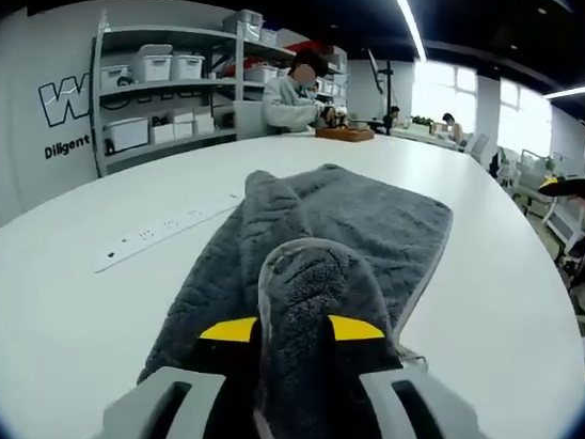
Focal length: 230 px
<question>Tell me the distance from the viewpoint to the white power strip at (161, 235). [cm]</question>
<answer>26.8</answer>
<question>i need the depth for the grey towel at (369, 219)
[cm]</question>
<answer>30.4</answer>
<question>Would the point at (438, 315) be more than 10 cm from the camera in this shot?</question>
<answer>Yes</answer>
<question>Identify the one closer to the camera: the point at (253, 53) or the point at (151, 204).</question>
<answer>point at (151, 204)</answer>
<question>Now find how far the white power strip at (161, 235) is from the grey towel at (369, 219). [cm]</question>
<answer>28.7</answer>
<question>How far do you reckon the point at (438, 315) is from the point at (273, 45), in cm?</question>
<answer>326.0</answer>
